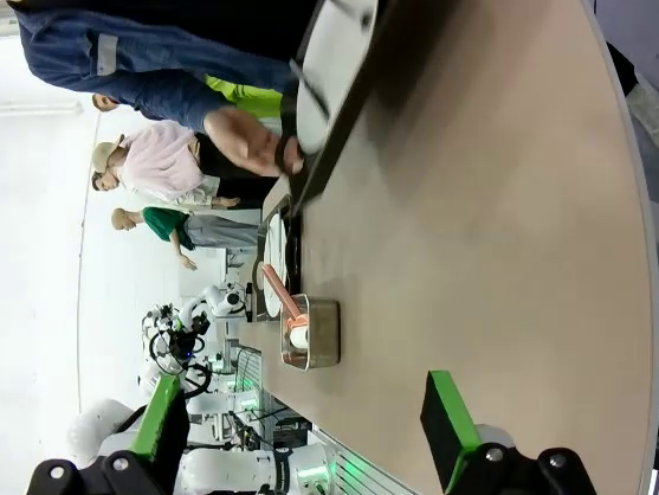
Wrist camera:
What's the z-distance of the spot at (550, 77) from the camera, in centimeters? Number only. 29.3
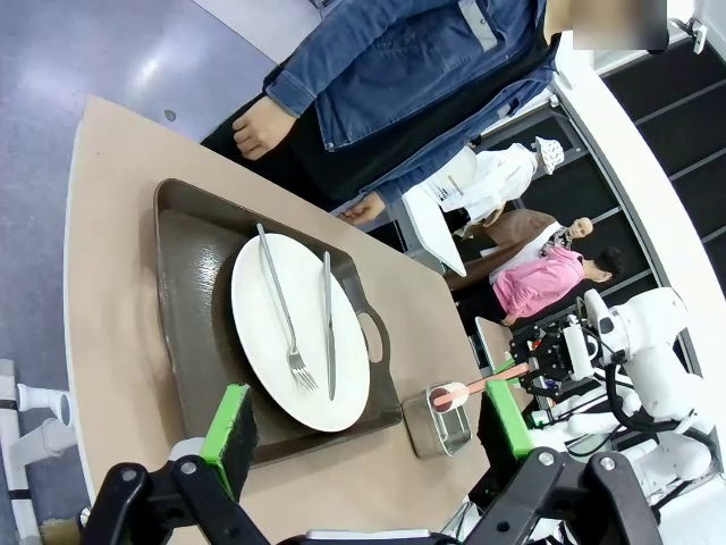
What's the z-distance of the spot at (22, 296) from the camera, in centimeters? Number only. 85.1
